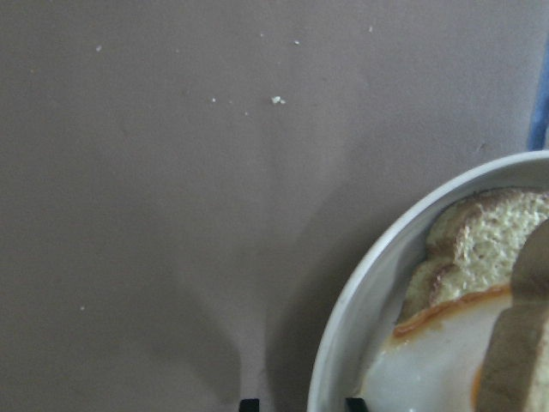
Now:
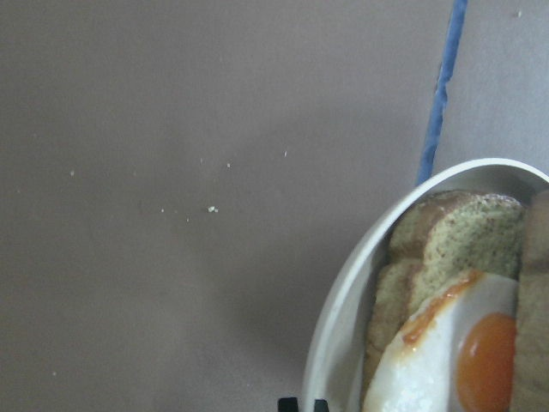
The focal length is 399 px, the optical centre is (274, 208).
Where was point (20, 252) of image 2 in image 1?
[37, 149]
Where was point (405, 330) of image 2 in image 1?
moved
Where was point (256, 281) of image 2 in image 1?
[334, 197]
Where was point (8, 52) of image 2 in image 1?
out of view
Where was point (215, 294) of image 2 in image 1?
[282, 213]
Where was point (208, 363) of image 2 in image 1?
[275, 302]
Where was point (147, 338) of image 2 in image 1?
[197, 267]
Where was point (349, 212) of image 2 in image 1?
[455, 110]
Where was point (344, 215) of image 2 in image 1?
[448, 114]
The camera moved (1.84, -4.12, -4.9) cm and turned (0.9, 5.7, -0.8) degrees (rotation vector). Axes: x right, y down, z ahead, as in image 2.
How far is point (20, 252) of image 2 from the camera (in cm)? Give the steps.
In image 1: (37, 149)
Lens distortion: small
With the camera's turn undone = (37, 149) rotated by (-0.9, -5.7, 0.8) degrees = (-19, 148)
Parallax in y = 148 - 252 = -104 px
Pixels from centre = 148 - 208 = -60 px
Depth = (focal length * move down - pixels from centre * move ahead) / parallax = (399 * (-4.12) - (-60) * (-4.9)) / (-104) = (-1643.88 - 294) / (-104) = -1937.88 / (-104) = 18.6 cm
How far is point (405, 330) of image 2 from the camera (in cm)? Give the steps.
In image 1: it moved, so can't triangulate
Depth by eye: about 15.1 cm
